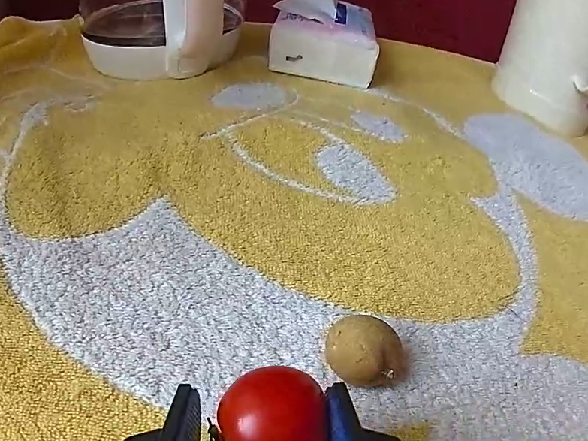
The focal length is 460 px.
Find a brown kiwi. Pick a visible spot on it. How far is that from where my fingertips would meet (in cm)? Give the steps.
Where the fingertips would meet: at (260, 399), depth ≈ 13.1 cm
Brown kiwi: at (364, 351), depth ≈ 15.5 cm
Ahead = object depth - fingertip depth = 15.5 - 13.1 = 2.4 cm
Right of the fingertips ≈ 3.6 cm
Down from the fingertips ≈ -1.0 cm
Total distance = √(ahead² + right² + down²) = √(2.4² + 3.6² + (-1.0)²) = 4.4 cm
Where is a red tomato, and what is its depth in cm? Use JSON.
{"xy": [272, 422], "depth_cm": 10.5}
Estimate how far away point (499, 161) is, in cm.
30.3
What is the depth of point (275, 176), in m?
0.261
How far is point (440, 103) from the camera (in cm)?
37.0
